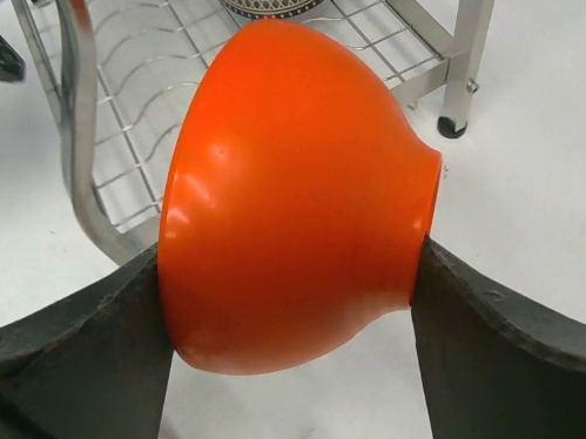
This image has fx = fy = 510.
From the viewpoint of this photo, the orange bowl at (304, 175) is 114 millimeters away.
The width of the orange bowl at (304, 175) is 65 millimeters.
